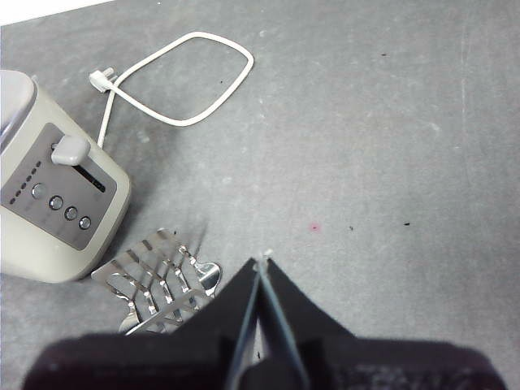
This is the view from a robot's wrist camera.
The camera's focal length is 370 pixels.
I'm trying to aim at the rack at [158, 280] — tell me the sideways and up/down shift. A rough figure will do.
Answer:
0.11 m to the left, then 0.15 m down.
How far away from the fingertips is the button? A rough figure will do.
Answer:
0.28 m.
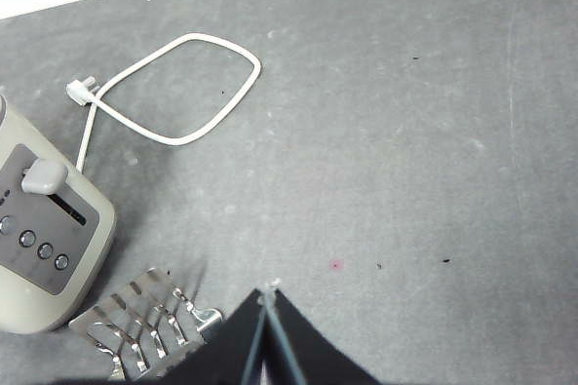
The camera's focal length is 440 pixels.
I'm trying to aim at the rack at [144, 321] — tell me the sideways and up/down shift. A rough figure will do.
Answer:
0.11 m to the left, then 0.15 m down.
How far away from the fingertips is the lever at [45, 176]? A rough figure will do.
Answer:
0.26 m.
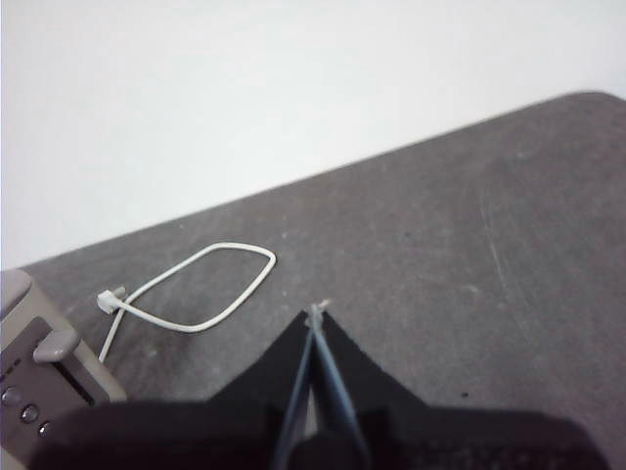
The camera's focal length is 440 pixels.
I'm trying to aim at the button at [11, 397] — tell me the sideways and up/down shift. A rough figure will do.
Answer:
0.22 m to the left, then 0.15 m down.
